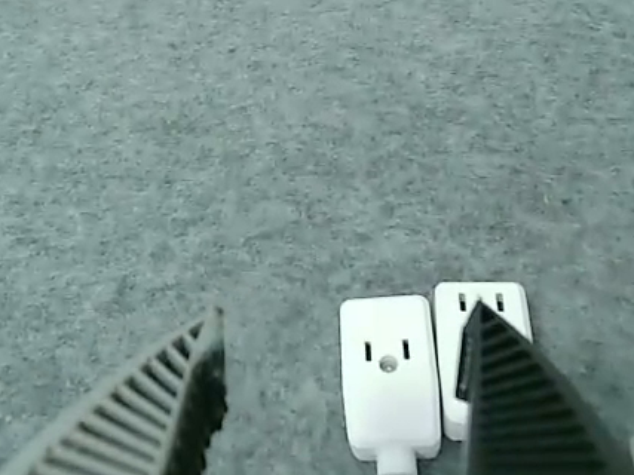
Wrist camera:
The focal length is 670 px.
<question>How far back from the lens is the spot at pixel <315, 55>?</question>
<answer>34.2 centimetres</answer>
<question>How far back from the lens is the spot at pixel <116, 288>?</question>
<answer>25.9 centimetres</answer>
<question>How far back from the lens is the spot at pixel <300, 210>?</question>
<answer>27.7 centimetres</answer>
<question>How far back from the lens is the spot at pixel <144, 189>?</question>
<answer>29.1 centimetres</answer>
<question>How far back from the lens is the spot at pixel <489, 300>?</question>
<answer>22.4 centimetres</answer>
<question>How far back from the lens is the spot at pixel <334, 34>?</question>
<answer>35.2 centimetres</answer>
